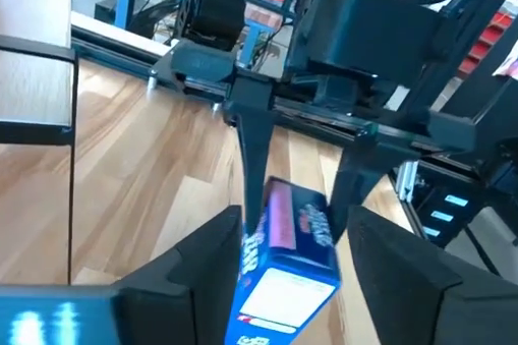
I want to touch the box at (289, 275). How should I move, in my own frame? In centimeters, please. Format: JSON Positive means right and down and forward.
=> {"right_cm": 0.0, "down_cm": 5.8, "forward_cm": 4.6}
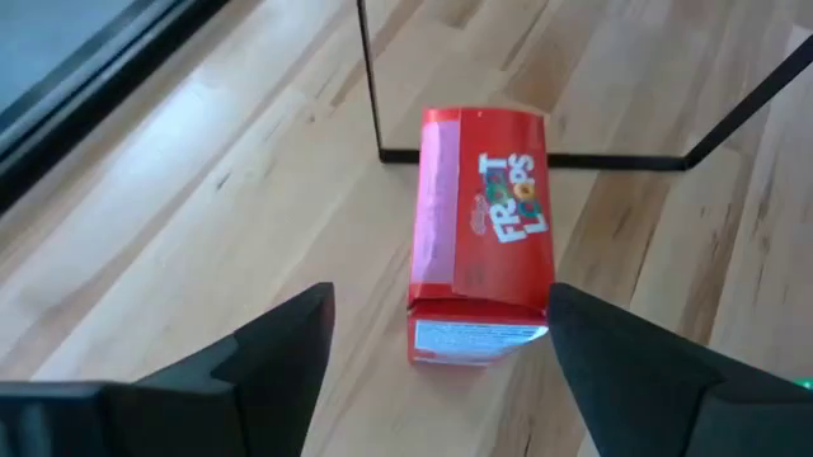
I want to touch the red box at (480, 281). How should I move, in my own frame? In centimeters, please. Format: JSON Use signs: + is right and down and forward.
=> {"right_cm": 0.9, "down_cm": -0.6, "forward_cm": 0.2}
